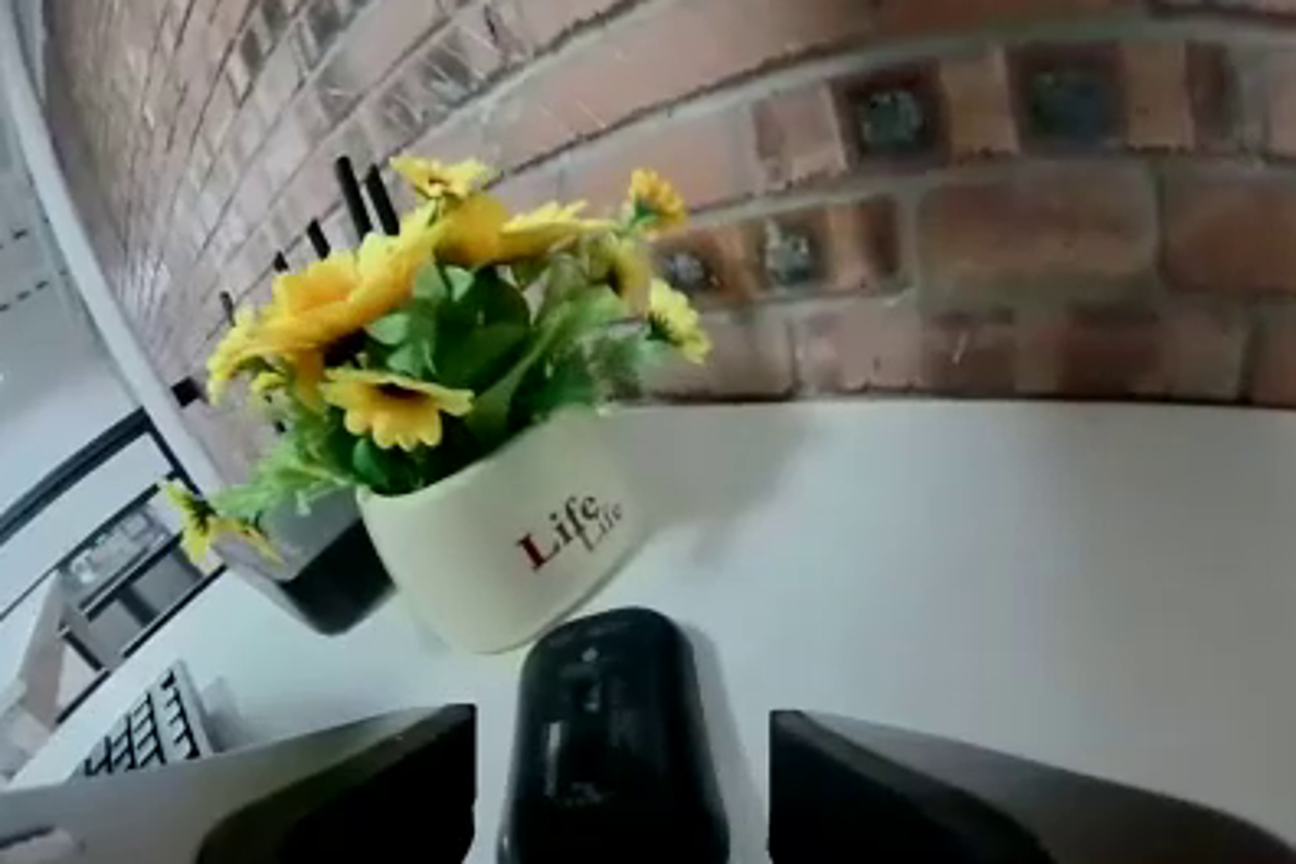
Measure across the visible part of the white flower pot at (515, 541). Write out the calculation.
True size ≈ 10.8 cm
Opposite edges: (396, 585), (631, 494)
Size in the image = √((631 - 396)² + (585 - 494)²) = 252 px
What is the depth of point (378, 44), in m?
0.281
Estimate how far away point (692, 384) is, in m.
0.329
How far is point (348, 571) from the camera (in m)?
0.247
